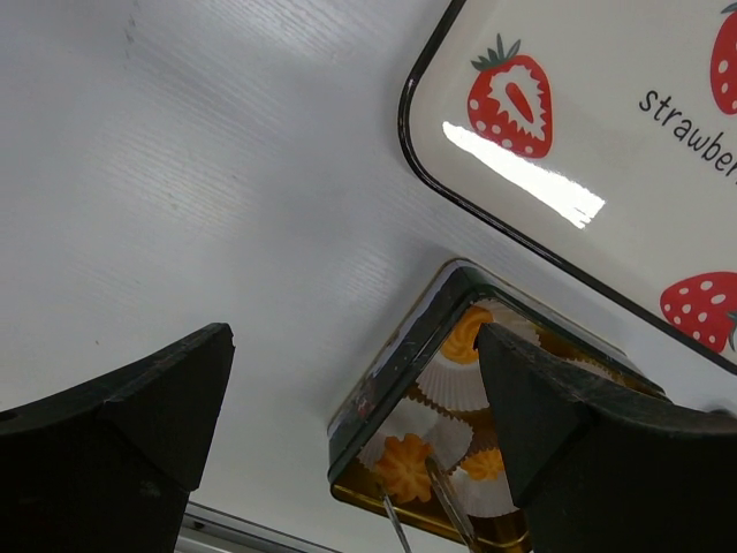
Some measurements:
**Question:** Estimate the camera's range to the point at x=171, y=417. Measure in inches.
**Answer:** 4.1

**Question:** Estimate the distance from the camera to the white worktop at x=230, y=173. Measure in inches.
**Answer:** 10.0

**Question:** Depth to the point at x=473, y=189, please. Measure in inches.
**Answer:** 10.5

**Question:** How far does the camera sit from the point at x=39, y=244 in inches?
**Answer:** 10.3

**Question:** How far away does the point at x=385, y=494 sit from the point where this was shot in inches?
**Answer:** 12.1

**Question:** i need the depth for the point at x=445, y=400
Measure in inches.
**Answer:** 11.8

